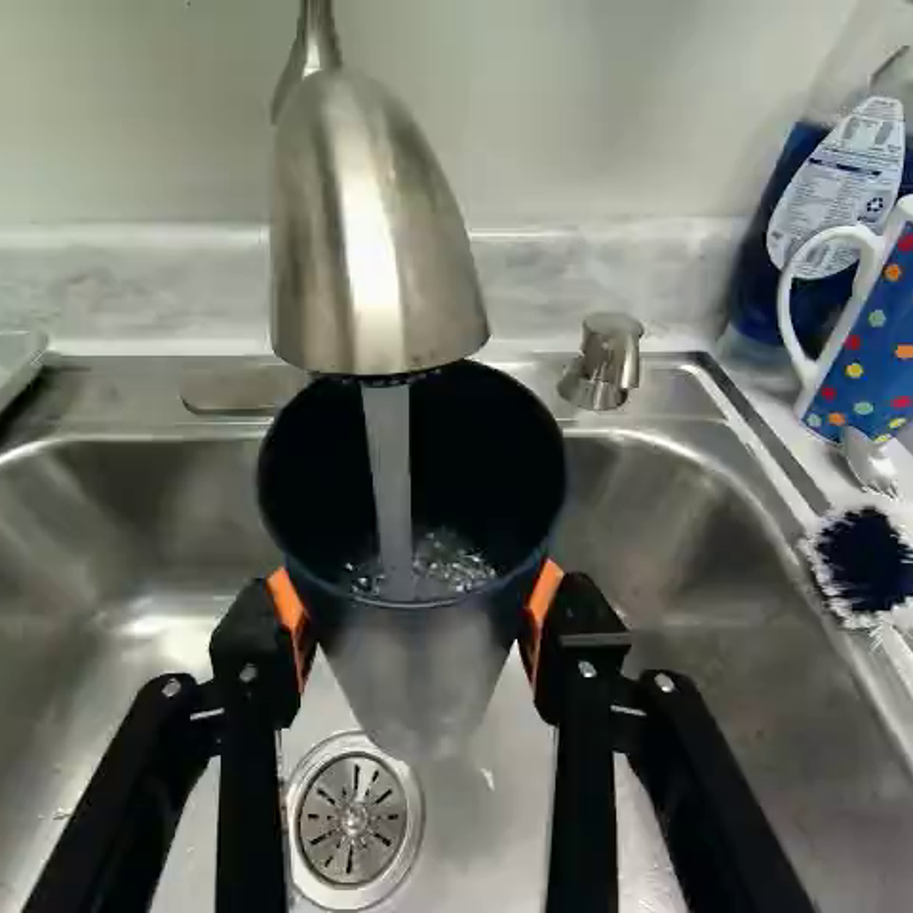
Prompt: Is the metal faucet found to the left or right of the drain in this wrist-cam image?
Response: right

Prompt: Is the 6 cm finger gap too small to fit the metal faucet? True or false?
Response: False

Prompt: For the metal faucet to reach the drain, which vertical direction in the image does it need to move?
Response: down

